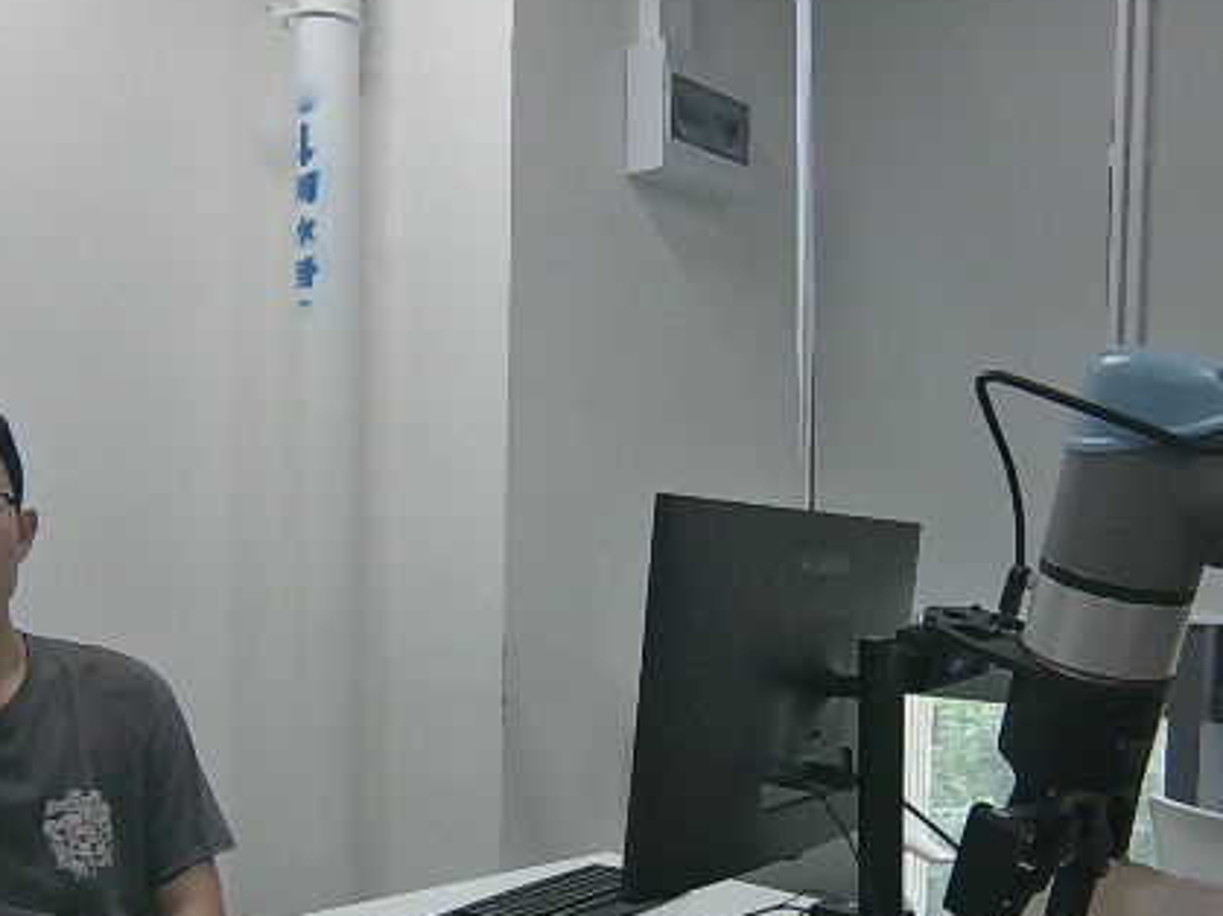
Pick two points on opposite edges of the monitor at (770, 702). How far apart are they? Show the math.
Real size ≈ 31.1 cm
Opposite edges: (755, 867), (788, 510)
Apparent size = √((788 - 755)² + (867 - 510)²) = 359 px
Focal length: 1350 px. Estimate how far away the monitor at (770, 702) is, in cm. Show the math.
Distance from the camera = focal length × real size / apparent size = 1350 × 31.1 / 359 = 116.9 cm
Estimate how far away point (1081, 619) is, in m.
0.638
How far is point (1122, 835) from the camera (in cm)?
71.7
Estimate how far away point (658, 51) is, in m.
2.542
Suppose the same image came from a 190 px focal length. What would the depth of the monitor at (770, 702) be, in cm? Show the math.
Distance from the camera = focal length × real size / apparent size = 190 × 31.1 / 359 = 16.5 cm
